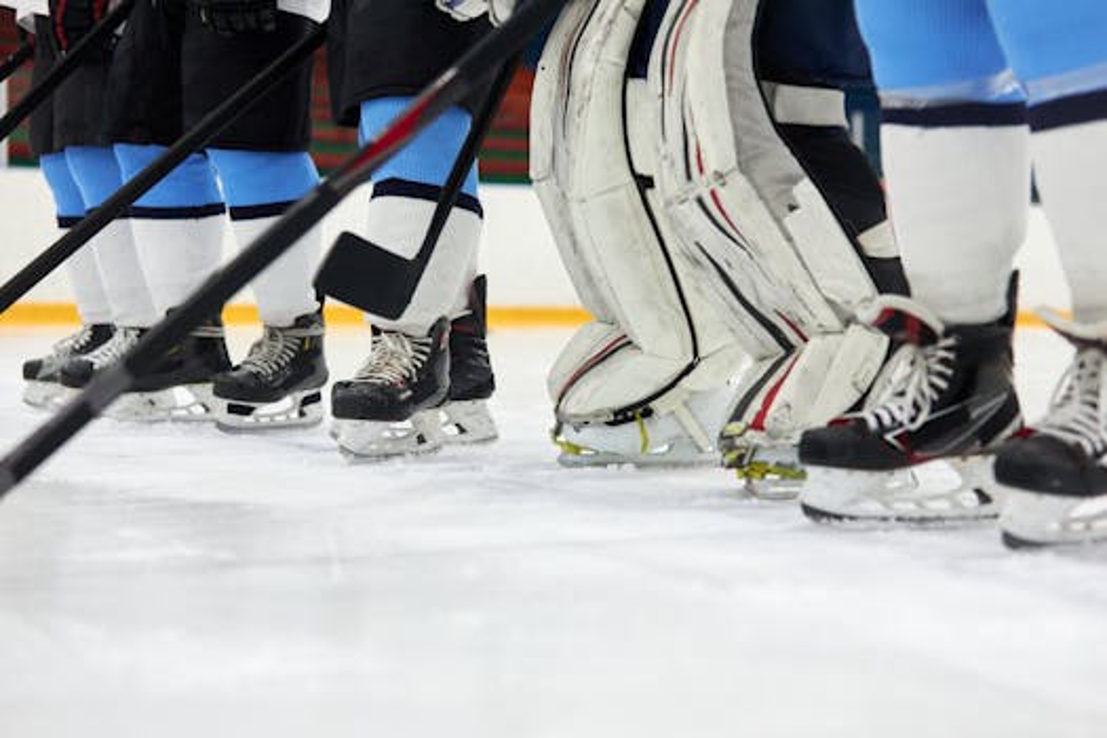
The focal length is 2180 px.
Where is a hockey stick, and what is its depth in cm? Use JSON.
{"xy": [386, 268], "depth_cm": 300.6}
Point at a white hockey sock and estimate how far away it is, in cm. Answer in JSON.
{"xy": [958, 214], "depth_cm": 269.5}
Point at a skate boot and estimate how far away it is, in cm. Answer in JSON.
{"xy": [918, 426], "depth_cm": 270.9}
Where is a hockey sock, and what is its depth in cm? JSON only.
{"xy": [416, 214], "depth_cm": 353.9}
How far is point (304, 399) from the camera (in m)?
4.197
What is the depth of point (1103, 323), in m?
2.485
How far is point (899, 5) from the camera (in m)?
2.695
